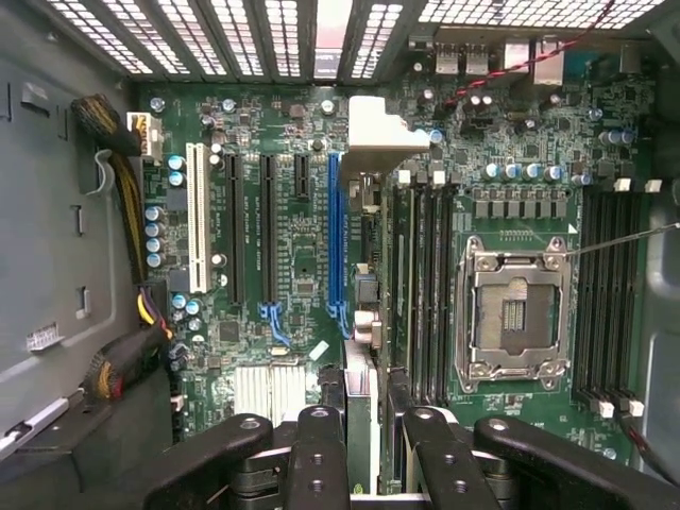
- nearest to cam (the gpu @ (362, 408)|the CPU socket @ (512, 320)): gpu
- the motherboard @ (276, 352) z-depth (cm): 25.8
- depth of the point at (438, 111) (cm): 25.1
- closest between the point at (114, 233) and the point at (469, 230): point at (114, 233)
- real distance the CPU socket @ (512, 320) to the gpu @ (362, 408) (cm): 17.3
